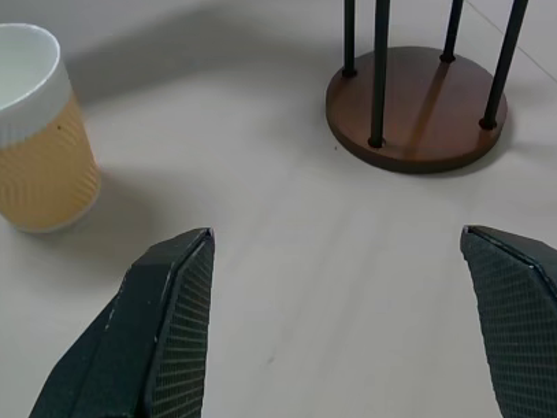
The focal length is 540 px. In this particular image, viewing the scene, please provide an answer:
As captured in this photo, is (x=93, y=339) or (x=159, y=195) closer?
(x=93, y=339)

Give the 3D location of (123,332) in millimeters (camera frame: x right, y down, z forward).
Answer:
(-20, 16, 69)

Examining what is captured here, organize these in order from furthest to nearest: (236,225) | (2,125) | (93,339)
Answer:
(236,225)
(2,125)
(93,339)

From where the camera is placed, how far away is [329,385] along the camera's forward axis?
0.222m

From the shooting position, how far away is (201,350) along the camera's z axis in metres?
0.087

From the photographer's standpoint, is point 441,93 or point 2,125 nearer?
point 2,125

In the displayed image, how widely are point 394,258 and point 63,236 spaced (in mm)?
169

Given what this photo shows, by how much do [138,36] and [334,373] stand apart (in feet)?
0.913

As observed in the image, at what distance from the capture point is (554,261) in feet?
0.258

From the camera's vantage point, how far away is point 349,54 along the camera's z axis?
12.79 inches

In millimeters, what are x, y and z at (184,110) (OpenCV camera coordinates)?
(-58, -61, 333)

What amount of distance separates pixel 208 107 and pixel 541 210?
19.8cm

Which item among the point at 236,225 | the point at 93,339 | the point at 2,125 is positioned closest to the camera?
the point at 93,339

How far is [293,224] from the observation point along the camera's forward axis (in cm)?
27.5

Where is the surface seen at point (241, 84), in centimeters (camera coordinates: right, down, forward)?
(-2.4, -8.0, 34.6)

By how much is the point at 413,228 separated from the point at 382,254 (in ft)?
0.075

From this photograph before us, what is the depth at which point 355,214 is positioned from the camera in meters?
0.277

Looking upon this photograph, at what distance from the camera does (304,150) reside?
30.7 cm

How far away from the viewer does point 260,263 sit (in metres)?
0.262

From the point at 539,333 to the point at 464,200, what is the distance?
0.214m

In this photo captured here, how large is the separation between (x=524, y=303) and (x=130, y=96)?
0.308 metres

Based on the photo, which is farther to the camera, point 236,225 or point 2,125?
point 236,225

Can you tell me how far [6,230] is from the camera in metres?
0.285
